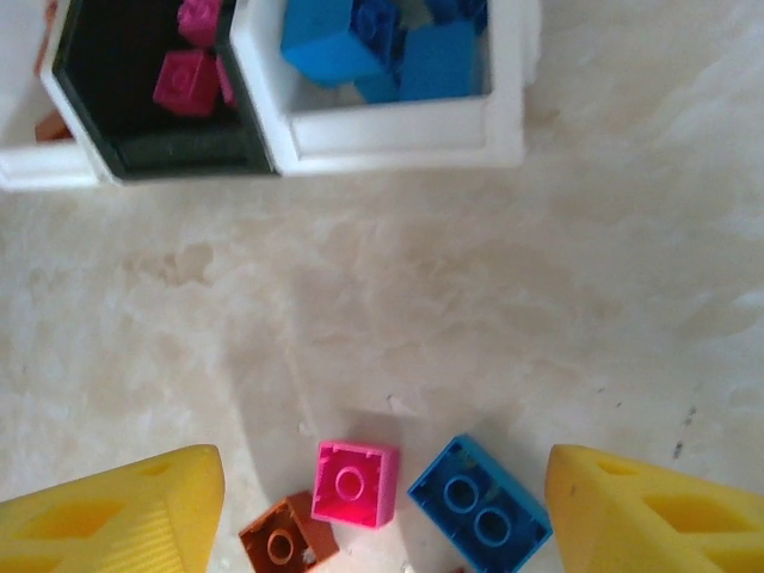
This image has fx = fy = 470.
Query: Always grabbing the rightmost remaining item in view, which of the blue brick at column 480, row 501 or the pink brick at column 352, row 484 gets picked second?
Result: the pink brick
Query: Shifting my gaze from the pink brick at column 352, row 484 to the blue brick at column 480, row 501 in this shot, do my eyes move right or left?
Result: right
